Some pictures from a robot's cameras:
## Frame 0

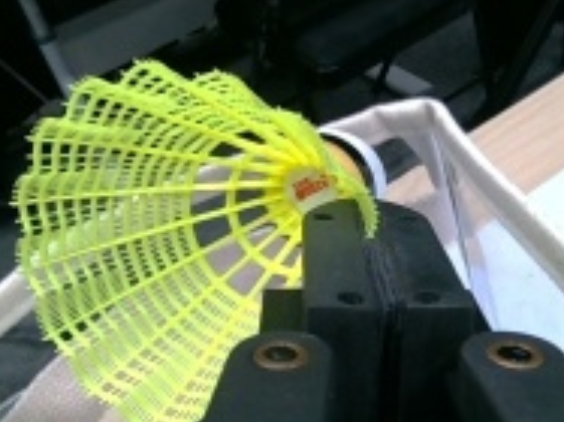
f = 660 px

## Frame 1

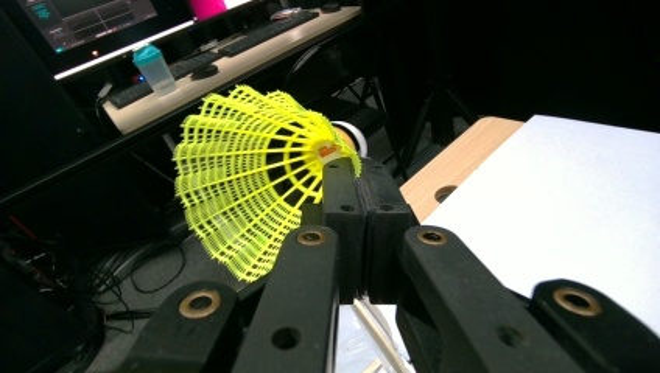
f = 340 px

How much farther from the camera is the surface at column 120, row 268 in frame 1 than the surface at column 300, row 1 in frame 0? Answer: 416mm
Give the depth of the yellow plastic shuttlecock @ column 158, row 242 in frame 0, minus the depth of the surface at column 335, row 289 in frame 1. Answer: 102mm
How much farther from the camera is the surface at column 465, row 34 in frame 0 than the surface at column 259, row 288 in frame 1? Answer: 1774mm
